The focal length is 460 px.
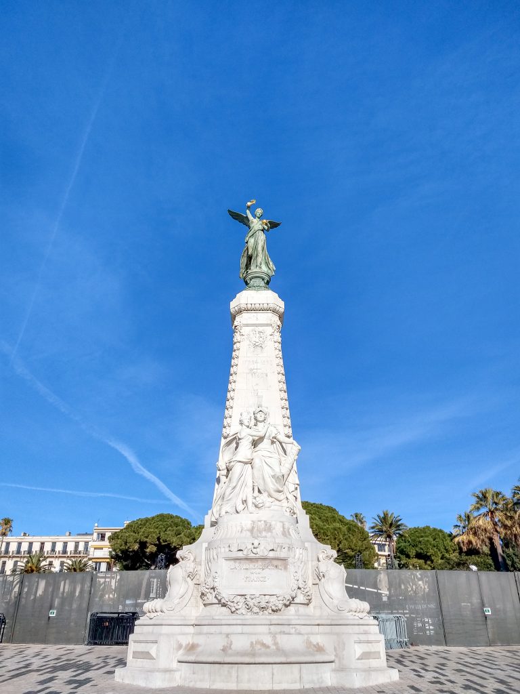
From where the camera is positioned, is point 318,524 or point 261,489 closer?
point 261,489

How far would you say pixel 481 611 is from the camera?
53.7 feet

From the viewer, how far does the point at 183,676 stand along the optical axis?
845 cm

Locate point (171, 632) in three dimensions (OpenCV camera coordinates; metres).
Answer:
(-1.75, 5.65, 9.19)

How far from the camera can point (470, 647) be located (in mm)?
15594

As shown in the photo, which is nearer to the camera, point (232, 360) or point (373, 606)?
point (232, 360)

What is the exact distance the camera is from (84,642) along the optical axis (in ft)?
52.3

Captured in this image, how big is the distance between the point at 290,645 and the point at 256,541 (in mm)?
1918

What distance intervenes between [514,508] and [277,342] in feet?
83.4

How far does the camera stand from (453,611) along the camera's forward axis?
16.3 meters

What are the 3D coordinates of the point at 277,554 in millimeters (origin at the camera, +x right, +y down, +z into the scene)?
(360, 4311, 9664)

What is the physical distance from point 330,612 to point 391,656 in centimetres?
466

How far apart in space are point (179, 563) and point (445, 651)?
9.41 m

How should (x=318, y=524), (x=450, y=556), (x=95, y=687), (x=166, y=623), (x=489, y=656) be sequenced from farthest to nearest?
(x=450, y=556) > (x=318, y=524) > (x=489, y=656) > (x=166, y=623) > (x=95, y=687)

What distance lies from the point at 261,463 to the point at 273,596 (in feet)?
9.05

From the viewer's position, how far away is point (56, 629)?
647 inches

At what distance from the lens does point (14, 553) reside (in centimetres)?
6850

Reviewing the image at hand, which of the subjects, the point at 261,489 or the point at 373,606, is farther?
the point at 373,606

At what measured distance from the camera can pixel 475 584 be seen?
54.9 feet

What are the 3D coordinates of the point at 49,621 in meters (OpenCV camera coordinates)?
(-7.52, 9.79, 16.53)

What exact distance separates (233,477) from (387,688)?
4.90 metres

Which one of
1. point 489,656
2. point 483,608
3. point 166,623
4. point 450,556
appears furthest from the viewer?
point 450,556

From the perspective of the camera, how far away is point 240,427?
39.1ft
